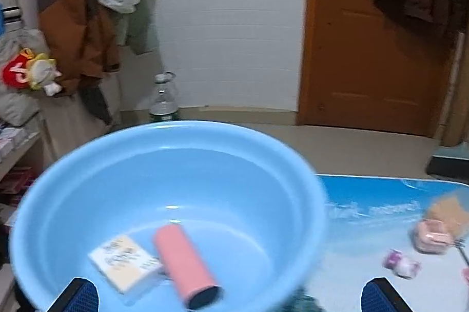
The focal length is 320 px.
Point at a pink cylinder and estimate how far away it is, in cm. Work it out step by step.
Pixel: (185, 266)
Endpoints: (168, 275), (200, 256)
Apparent size = √((200 − 168)² + (275 − 256)²) = 37 px
Physical size ≈ 3.4 cm
Depth = focal length × physical size / apparent size = 320 × 3.4 / 37 = 29.4 cm
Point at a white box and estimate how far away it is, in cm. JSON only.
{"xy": [126, 262], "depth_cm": 27.5}
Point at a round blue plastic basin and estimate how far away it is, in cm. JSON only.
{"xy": [66, 200], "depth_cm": 27.7}
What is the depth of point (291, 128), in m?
1.698
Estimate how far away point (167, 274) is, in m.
0.282
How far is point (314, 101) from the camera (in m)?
1.622
